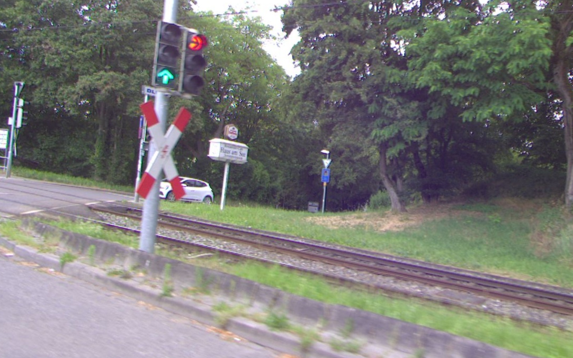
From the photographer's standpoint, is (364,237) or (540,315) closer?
(540,315)

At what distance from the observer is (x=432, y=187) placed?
23.2 m

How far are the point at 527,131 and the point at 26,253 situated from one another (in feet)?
85.1

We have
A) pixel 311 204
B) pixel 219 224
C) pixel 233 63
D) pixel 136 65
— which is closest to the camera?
pixel 219 224

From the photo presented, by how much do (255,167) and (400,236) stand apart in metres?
26.1

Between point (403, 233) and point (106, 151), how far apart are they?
2364cm

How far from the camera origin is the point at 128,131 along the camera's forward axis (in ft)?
110

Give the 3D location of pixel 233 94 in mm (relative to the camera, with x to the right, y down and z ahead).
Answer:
(-3826, -6156, 40918)

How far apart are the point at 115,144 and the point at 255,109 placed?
13695mm

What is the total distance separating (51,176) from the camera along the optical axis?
29.8 meters

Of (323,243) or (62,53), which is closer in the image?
(323,243)

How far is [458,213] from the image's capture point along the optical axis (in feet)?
66.2

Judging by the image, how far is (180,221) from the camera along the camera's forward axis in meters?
17.2

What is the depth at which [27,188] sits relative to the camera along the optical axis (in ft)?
72.8

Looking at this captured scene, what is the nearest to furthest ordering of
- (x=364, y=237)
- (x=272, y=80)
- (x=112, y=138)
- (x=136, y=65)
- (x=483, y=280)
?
(x=483, y=280) → (x=364, y=237) → (x=136, y=65) → (x=112, y=138) → (x=272, y=80)

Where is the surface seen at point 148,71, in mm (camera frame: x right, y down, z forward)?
(-7619, -5807, 31320)

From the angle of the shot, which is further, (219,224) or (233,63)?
(233,63)

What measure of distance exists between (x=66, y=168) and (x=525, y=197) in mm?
27615

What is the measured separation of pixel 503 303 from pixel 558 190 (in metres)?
13.6

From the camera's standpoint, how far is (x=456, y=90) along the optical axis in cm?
1557

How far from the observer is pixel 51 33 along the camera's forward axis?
30460 millimetres

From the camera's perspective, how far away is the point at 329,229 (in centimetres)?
1772

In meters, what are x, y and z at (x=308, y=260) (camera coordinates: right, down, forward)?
(0.55, 1.88, 12.49)
